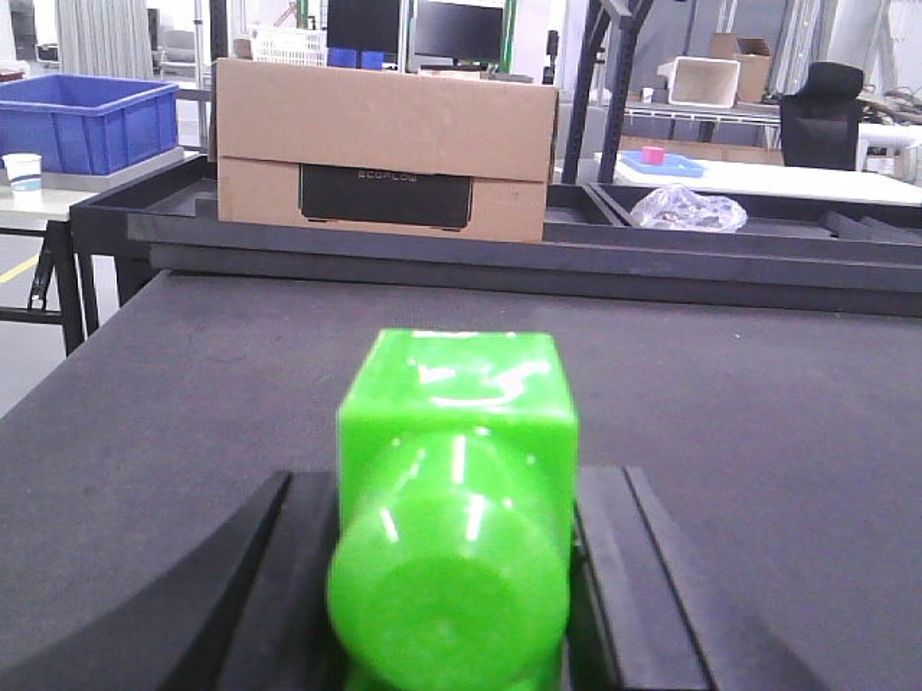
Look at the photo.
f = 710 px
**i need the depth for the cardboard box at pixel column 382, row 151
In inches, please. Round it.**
Close to 38 in.

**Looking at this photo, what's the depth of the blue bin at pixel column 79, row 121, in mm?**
The blue bin at pixel column 79, row 121 sits about 1435 mm away.

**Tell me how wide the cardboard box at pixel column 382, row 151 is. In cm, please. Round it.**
Around 21 cm across.

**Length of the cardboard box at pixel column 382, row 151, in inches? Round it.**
18 in, roughly.

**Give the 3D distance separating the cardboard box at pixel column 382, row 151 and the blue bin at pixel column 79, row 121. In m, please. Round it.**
About 0.81 m apart.

